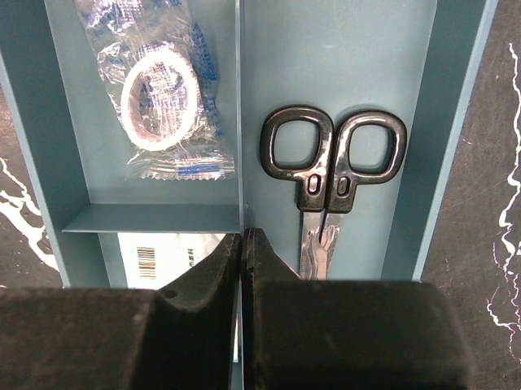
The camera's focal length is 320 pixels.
What does the tape roll measure across? Reply in plain English.
=> roughly 1.2 inches
